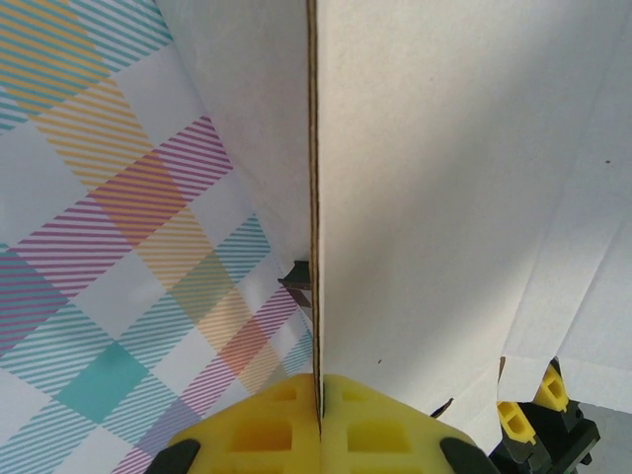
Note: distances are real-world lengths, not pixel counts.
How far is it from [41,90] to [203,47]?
154mm

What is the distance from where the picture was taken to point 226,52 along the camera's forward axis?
1.233ft

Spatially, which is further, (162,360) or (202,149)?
(162,360)

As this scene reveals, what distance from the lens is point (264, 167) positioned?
477 millimetres

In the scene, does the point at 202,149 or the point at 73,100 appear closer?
the point at 73,100

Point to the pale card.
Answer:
[445,198]

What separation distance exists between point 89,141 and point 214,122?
0.14 m

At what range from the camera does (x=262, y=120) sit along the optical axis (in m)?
0.42

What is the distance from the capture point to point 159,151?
453 mm

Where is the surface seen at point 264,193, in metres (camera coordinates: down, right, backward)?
(-0.061, -0.063, -0.521)

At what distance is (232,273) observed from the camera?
612mm

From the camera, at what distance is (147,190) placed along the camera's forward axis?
0.46 meters

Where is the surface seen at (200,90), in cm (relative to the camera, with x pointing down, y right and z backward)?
(-17.2, -12.8, -44.9)

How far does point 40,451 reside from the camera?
1.516 feet

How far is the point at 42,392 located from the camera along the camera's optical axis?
44.1cm

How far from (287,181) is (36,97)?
25.7cm

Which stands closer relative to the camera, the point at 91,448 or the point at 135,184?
the point at 135,184

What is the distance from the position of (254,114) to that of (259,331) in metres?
0.43
